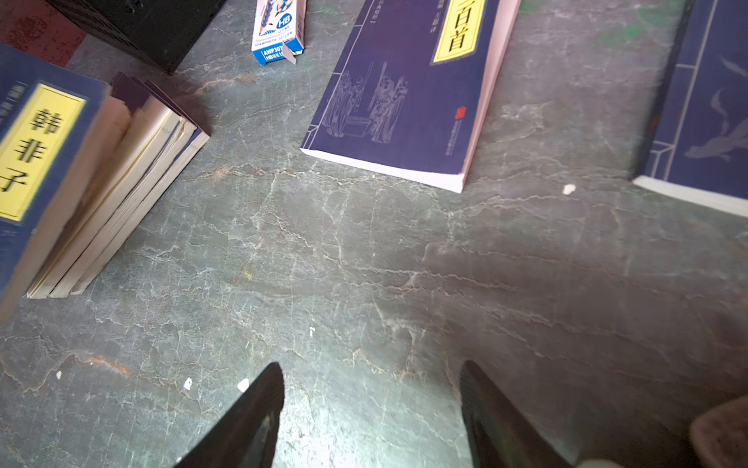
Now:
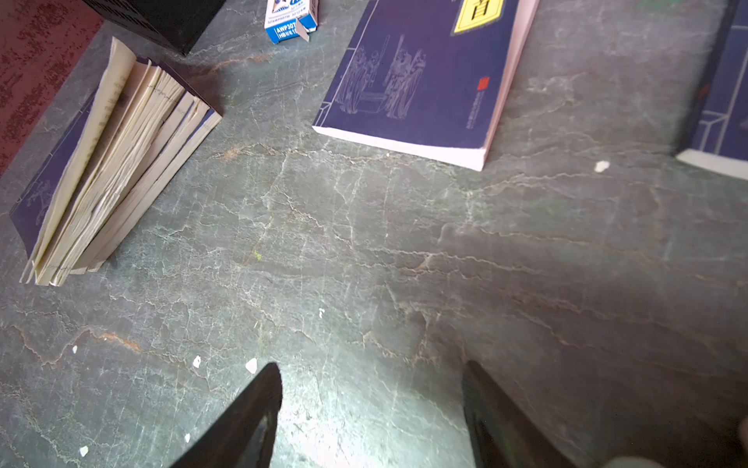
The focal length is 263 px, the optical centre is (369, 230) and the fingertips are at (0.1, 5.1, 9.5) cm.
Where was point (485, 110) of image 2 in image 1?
[463, 137]
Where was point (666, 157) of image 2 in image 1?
[624, 181]
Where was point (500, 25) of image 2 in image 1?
[475, 59]
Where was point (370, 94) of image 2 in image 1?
[355, 118]
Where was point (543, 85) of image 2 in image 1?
[516, 113]
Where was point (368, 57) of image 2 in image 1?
[353, 82]
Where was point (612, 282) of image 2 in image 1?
[580, 297]
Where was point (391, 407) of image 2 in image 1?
[380, 422]
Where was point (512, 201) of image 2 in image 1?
[489, 221]
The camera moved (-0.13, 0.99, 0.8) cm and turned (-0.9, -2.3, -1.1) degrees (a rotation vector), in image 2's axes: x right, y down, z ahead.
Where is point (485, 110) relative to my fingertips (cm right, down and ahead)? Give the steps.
Same point in image 1: (463, 137)
Lens distortion: small
Without the rotation = (463, 137) rotated by (0.9, 2.3, 1.1) degrees = (478, 133)
Parallax in y = 133 − 110 = 23 px
Pixels from centre = 133 − 230 = -97 px
Depth = (focal length × move down − pixels from centre × move ahead) ÷ parallax = (263 × 0.99 − (-97) × 0.8) ÷ 23 = (260.37 − (-77.6)) ÷ 23 = 337.97 ÷ 23 = 14.7 cm
Right of the camera ≈ 6.5 cm
Down from the camera ≈ -6.3 cm
From the fingertips = (right, down, depth) − fingertips = (6.5, -6.3, 14.7) − (0.1, 5.1, 9.5) = (6.4, -11.4, 5.2) cm
Between the fingers? no
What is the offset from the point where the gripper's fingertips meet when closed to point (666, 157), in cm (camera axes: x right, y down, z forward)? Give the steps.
Same point in image 1: (624, 181)
Lens distortion: small
Without the rotation = (624, 181) rotated by (0.9, 2.3, 1.1) degrees = (647, 180)
Parallax in y = 180 − 157 = 23 px
Pixels from centre = 180 − 230 = -50 px
Depth = (focal length × move down − pixels from centre × move ahead) ÷ parallax = (263 × 0.99 − (-50) × 0.8) ÷ 23 = (260.37 − (-40)) ÷ 23 = 300.37 ÷ 23 = 13.1 cm
Right of the camera ≈ 14.9 cm
Down from the camera ≈ -3.4 cm
From the fingertips = (right, down, depth) − fingertips = (14.9, -3.4, 13.1) − (0.1, 5.1, 9.5) = (14.8, -8.5, 3.6) cm
Between the fingers? no
